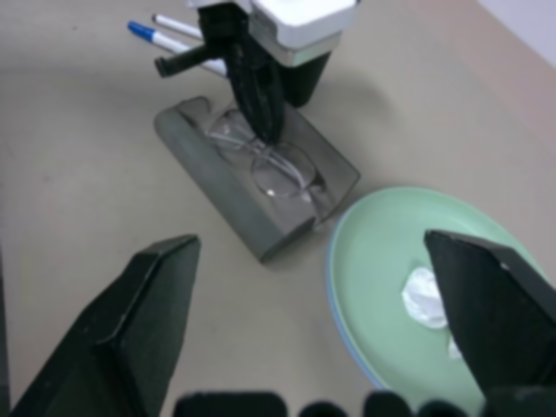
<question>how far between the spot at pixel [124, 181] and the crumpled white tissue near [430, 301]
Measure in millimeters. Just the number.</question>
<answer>254</answer>
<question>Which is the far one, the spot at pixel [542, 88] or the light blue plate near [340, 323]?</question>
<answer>spot at pixel [542, 88]</answer>
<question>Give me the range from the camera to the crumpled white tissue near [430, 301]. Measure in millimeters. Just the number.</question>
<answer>254</answer>
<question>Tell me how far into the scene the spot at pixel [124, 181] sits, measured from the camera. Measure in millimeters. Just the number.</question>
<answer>273</answer>
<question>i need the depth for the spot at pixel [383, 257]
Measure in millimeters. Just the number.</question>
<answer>273</answer>
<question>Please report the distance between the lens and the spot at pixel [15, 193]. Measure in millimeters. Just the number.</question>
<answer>250</answer>
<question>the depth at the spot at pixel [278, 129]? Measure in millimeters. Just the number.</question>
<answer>285</answer>
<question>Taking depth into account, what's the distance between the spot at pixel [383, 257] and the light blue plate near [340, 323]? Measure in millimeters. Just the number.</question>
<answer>75</answer>
